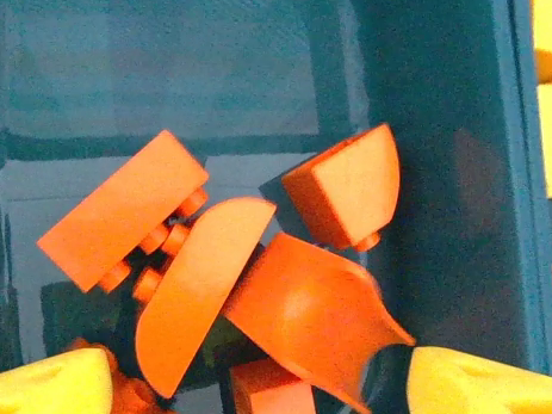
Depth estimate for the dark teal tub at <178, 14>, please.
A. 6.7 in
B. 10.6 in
A
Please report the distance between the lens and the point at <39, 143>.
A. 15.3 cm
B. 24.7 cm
A
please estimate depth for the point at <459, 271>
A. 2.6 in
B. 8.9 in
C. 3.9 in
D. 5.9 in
D
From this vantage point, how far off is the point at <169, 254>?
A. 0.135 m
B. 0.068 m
A
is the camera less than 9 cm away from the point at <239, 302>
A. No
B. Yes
A
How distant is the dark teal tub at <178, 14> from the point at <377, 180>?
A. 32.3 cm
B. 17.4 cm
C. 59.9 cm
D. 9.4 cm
D
